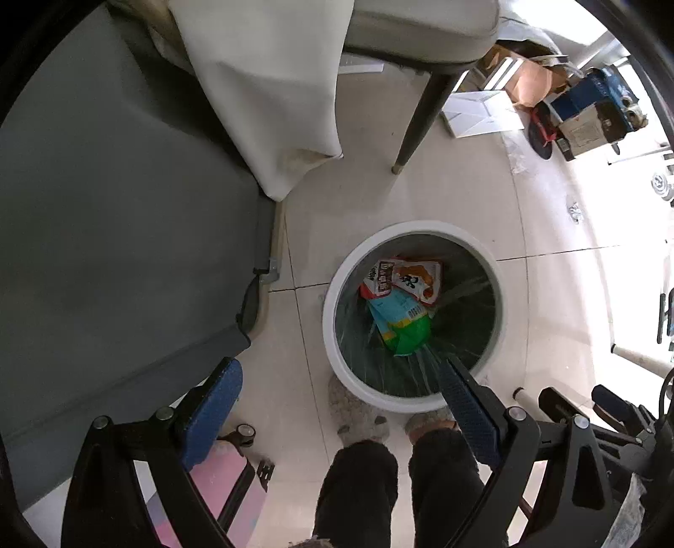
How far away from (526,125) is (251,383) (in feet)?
3.350

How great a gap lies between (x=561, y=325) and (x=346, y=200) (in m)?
0.697

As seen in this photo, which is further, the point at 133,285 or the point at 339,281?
the point at 339,281

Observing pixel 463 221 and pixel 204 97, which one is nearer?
pixel 204 97

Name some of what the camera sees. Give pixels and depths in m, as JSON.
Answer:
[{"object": "light blue packet", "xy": [394, 310], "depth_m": 0.443}, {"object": "white cloth", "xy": [269, 84], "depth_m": 0.174}, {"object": "green packet", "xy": [410, 337], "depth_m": 0.416}, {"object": "round white trash bin", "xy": [332, 312], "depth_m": 0.291}, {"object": "chair leg", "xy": [415, 122], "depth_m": 0.296}, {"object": "pink suitcase", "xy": [223, 476], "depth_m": 0.406}]

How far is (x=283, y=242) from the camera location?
0.541m

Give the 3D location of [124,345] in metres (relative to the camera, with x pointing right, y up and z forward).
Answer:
(-0.204, -0.057, 0.178)

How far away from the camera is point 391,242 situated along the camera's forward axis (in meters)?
0.313

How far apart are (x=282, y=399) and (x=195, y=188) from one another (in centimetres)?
50.5

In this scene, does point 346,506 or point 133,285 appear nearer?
point 133,285

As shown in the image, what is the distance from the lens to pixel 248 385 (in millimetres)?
571

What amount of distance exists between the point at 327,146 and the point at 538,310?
641 mm

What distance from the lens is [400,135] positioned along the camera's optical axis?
514 mm

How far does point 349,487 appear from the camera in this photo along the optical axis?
1.211 ft

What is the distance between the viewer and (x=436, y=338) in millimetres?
404

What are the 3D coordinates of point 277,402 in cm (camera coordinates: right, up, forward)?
(-15.2, -28.5, 57.4)

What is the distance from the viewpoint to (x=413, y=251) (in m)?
0.385

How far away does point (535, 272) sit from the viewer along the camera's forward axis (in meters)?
0.532
